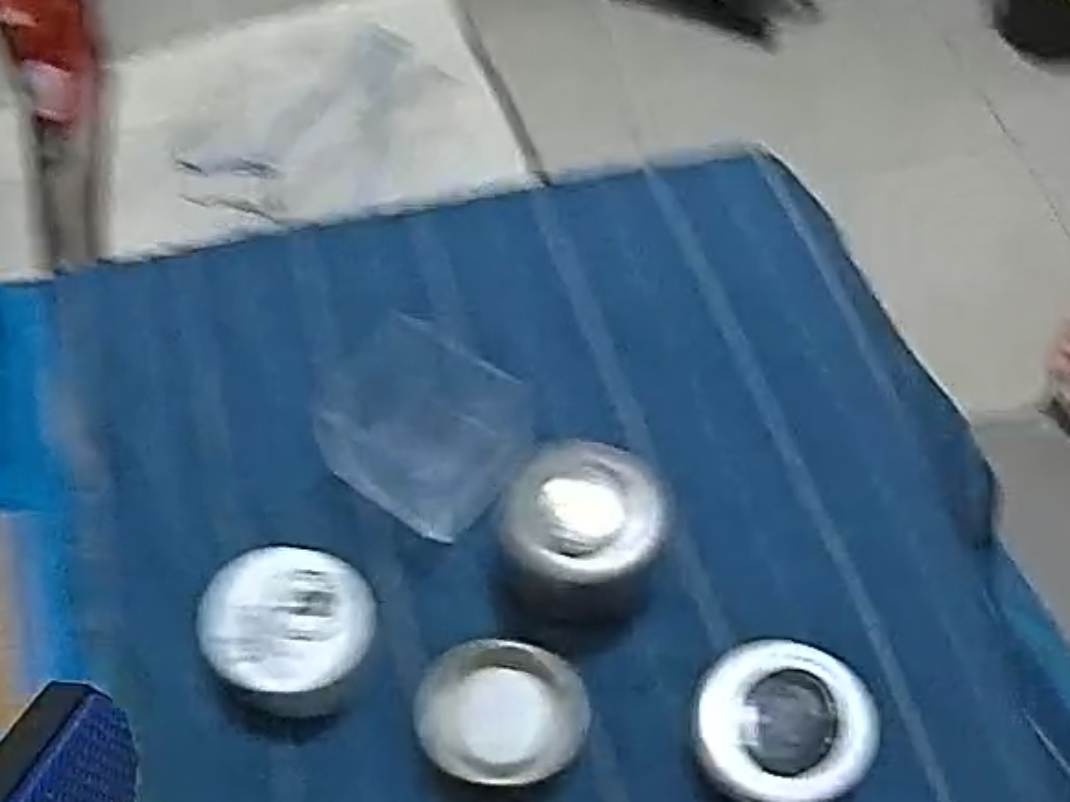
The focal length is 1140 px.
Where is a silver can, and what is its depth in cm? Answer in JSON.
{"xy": [583, 528], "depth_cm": 47.5}
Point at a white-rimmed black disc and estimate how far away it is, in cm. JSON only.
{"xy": [786, 725], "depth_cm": 45.1}
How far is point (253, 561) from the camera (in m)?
0.472
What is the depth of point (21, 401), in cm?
46.8
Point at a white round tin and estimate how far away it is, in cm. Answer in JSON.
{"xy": [285, 624], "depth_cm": 45.7}
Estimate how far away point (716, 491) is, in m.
0.533
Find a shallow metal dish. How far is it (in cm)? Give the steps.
Position in the image: (500, 712)
Endpoints: (413, 702), (587, 728)
Span in the image = √((587 − 413)² + (728 − 702)²) = 176 px
Actual span ≈ 7.3 cm
Distance from the camera = focal length × actual span / span in the image = 1140 × 7.3 / 176 = 47.3 cm
